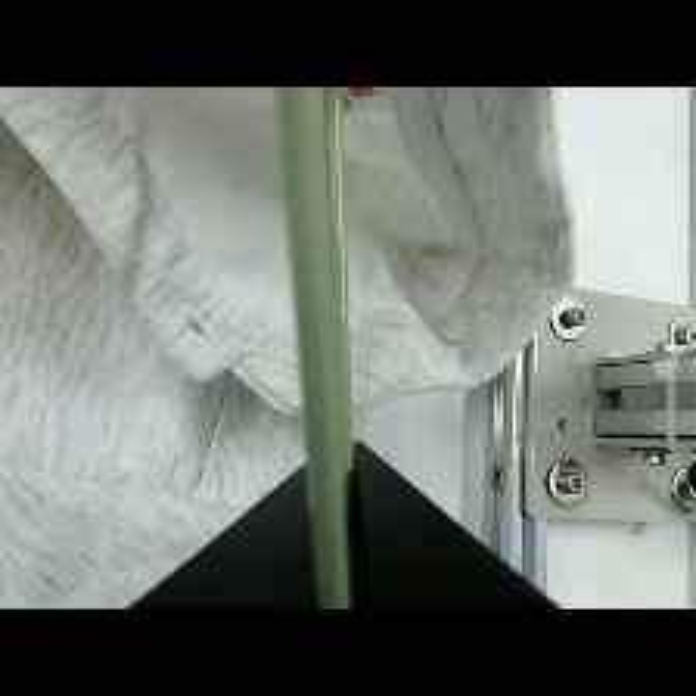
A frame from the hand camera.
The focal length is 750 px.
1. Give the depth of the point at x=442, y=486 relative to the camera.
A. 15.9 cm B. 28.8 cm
B
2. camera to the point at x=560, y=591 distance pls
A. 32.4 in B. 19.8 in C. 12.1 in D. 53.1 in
C
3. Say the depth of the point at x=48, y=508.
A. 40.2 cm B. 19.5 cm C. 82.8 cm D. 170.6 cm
B
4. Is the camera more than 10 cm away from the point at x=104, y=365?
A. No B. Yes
B
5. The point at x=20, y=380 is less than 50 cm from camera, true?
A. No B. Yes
B
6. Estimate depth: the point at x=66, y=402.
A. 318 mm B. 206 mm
B
